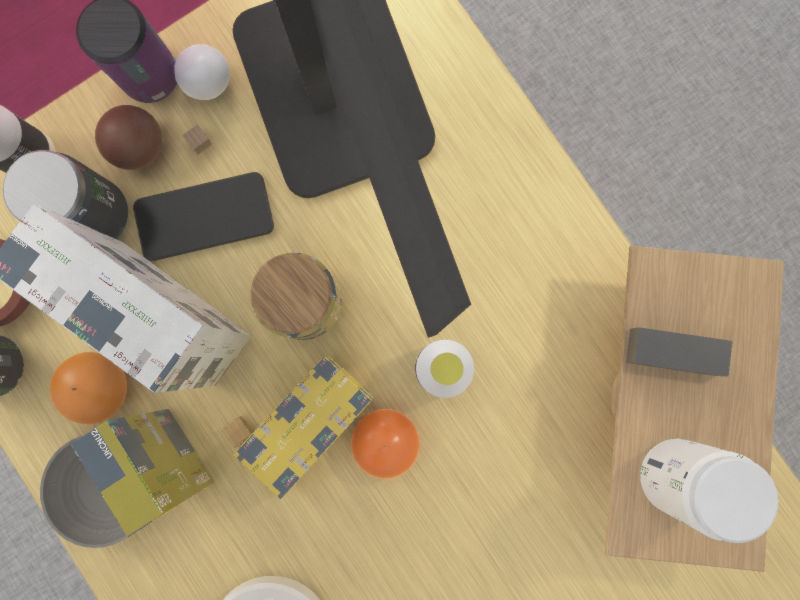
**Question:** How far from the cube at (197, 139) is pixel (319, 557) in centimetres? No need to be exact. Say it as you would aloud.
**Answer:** Forty-six centimetres.

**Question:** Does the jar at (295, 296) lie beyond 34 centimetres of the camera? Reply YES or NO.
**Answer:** YES.

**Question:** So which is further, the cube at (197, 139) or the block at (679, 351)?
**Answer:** The cube.

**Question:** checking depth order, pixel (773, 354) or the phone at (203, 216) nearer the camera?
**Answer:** Pixel (773, 354).

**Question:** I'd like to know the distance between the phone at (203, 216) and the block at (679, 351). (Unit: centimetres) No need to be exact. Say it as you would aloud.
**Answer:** Fifty centimetres.

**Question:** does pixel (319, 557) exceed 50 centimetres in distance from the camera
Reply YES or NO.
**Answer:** YES.

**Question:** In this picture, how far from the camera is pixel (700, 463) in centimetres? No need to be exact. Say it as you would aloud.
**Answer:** Sixty-one centimetres.

